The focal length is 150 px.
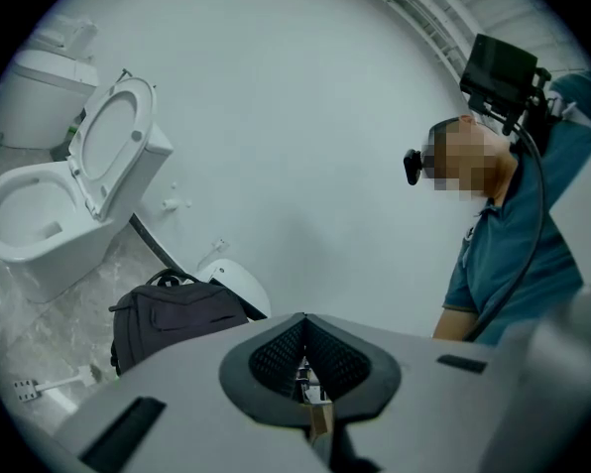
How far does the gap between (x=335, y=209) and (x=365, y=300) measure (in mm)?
750

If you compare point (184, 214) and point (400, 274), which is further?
point (400, 274)

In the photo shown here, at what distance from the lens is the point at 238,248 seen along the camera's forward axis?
0.827 m

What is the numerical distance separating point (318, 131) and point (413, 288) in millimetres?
1391

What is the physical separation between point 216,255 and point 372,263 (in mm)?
984

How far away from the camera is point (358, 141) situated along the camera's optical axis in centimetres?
68.3

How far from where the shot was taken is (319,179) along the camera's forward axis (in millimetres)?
741

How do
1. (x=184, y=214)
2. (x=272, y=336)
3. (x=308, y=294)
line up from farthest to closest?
(x=308, y=294), (x=184, y=214), (x=272, y=336)

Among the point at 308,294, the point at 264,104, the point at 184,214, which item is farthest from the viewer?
the point at 308,294

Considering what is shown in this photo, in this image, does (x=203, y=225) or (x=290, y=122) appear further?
(x=203, y=225)

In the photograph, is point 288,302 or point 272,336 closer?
point 272,336

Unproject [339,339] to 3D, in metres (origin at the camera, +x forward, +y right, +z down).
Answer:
(0.069, 0.023, 0.055)

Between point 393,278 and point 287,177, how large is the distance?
1.024 meters

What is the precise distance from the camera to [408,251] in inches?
36.16

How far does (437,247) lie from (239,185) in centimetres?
150.8

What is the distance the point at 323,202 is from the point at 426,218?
78.7cm

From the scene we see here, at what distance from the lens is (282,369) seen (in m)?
0.075

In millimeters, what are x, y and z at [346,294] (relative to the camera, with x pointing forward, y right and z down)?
(983, 359, 408)

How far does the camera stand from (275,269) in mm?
882

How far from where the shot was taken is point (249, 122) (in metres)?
0.627

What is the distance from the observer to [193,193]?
717 millimetres

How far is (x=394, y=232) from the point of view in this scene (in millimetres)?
863

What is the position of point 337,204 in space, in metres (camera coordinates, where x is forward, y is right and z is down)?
(0.786, 0.227, -0.174)
